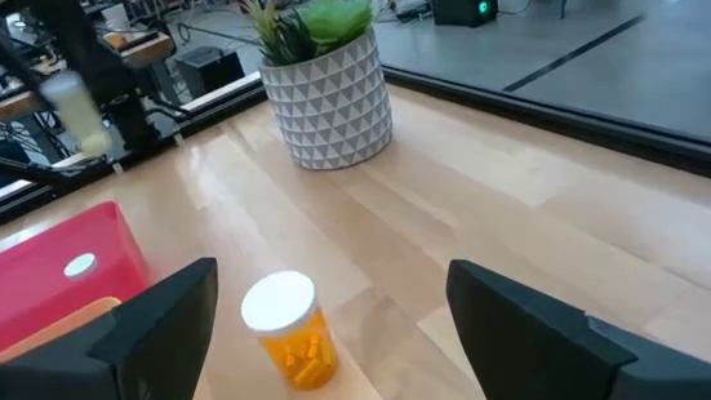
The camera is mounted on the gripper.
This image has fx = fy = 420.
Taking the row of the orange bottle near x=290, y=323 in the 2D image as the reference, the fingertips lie above it.
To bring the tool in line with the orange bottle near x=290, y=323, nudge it left.
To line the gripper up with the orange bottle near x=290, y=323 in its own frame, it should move 1 centimetre left and 8 centimetres down.
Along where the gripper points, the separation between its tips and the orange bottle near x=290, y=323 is 9 centimetres.
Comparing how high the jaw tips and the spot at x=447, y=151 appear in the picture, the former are lower.
